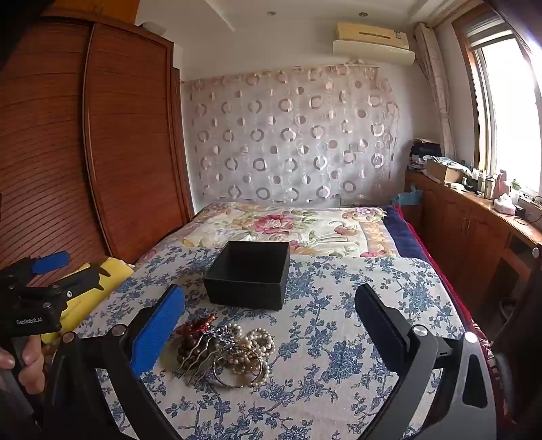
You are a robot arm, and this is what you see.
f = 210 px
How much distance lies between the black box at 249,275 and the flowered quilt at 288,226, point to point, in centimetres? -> 89.4cm
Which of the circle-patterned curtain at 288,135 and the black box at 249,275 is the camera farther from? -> The circle-patterned curtain
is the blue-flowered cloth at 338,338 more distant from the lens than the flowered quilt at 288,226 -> No
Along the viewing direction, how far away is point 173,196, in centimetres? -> 134.5cm
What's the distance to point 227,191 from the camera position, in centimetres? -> 235.1cm
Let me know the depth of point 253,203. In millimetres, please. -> 2351mm
